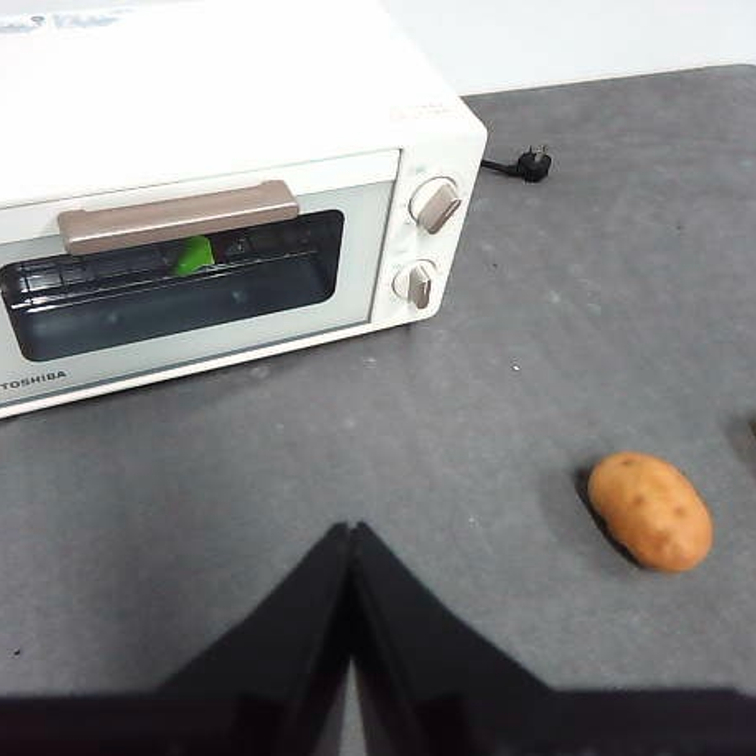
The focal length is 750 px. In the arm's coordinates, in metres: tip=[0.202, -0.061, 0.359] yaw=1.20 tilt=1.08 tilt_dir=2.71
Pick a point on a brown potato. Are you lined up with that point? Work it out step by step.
Brown potato: at (649, 510)
Where the gripper would land if it went straight down: below the image
Offset right in the image ≈ 0.231 m
Offset up in the image ≈ 0.214 m
Image right, in the arm's axes = (cos(yaw), sin(yaw)) = (cos(1.20), sin(1.20)) = (0.362, 0.932)
Image up, in the arm's axes = (-sin(yaw), cos(yaw)) = (-0.932, 0.362)
Move = offset right × image right + offset up × image up = 0.231 × (0.362, 0.932) + 0.214 × (-0.932, 0.362) = (-0.116, 0.293) m
New position = tip + move = (0.202, -0.061) + (-0.116, 0.293) = (0.086, 0.232) m
Length of the move = √((-0.116)² + 0.293²) = 0.315 m
Lined up (within 0.02 m)? 0.315 ≥ 0.02, so no
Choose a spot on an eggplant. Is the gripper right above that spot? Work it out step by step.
Eggplant: at (192, 255)
Where the gripper would land if it went straight down: below the image
Offset right in the image ≈ -0.083 m
Offset up in the image ≈ 0.336 m
Image right, in the arm's axes = (cos(yaw), sin(yaw)) = (cos(1.20), sin(1.20)) = (0.362, 0.932)
Image up, in the arm's axes = (-sin(yaw), cos(yaw)) = (-0.932, 0.362)
Move = offset right × image right + offset up × image up = -0.083 × (0.362, 0.932) + 0.336 × (-0.932, 0.362) = (-0.343, 0.044) m
New position = tip + move = (0.202, -0.061) + (-0.343, 0.044) = (-0.141, -0.017) m
Length of the move = √((-0.343)² + 0.044²) = 0.346 m
Lined up (within 0.02 m)? 0.346 ≥ 0.02, so no
